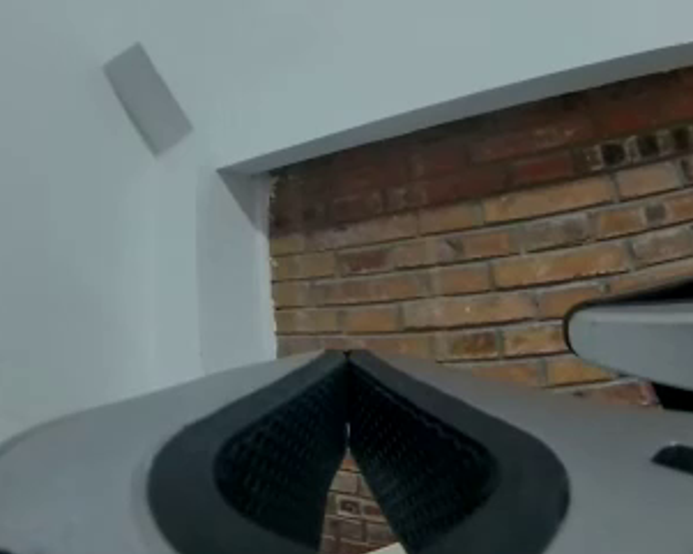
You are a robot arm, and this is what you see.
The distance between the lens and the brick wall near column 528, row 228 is 571mm.
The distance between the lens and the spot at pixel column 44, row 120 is 470mm.
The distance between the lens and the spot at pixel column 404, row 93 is 503mm.
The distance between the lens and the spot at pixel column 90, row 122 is 556mm.
